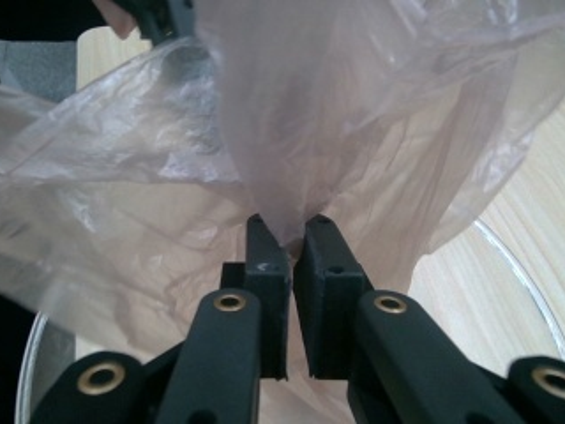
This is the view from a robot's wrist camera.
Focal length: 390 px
Is the spot at pixel (271, 299) at a shallower depth than the spot at pixel (557, 175)? (yes/no) yes
Work out how far the spot at pixel (271, 299) is from the spot at pixel (518, 212). No need to be exact. Reply in plain English. About 341 mm apart.
How far away does the spot at pixel (551, 151) sit from the point where this was shot? No need to be exact. Reply in plain English. That's 391 mm.
By how much does the camera's distance to the spot at pixel (518, 212) exceed its distance to the spot at pixel (504, 354)? No need to be exact. Reply in plain English. I'd say 65 mm.
what is distance of the spot at pixel (4, 380) to the camera
No need to be exact. Reply in plain English. Looks like 314 mm.
